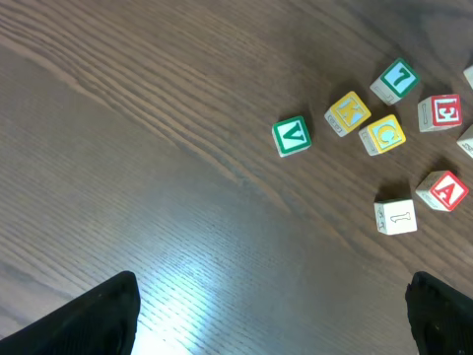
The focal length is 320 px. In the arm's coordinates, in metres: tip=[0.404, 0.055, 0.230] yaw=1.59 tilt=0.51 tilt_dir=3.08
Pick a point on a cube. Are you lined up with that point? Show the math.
Cube: at (443, 189)
Going straight down, the gripper lands at: (258, 222)
Offset right in the picture ≈ 0.177 m
Offset up in the picture ≈ 0.035 m
Picture right, in the arm's axes = (cos(yaw), sin(yaw)) = (cos(1.59), sin(1.59)) = (-0.019, 1.000)
Picture up, in the arm's axes = (-sin(yaw), cos(yaw)) = (-1.000, -0.019)
Move = offset right · picture right + offset up · picture up = 0.177 · (-0.019, 1.000) + 0.035 · (-1.000, -0.019) = (-0.038, 0.176) m
Goal = tip + move = (0.404, 0.055) + (-0.038, 0.176) = (0.366, 0.231) m
Distance to move = √((-0.038)² + 0.176²) = 0.180 m
Lined up (within 0.02 m)? 0.180 ≥ 0.02, so no
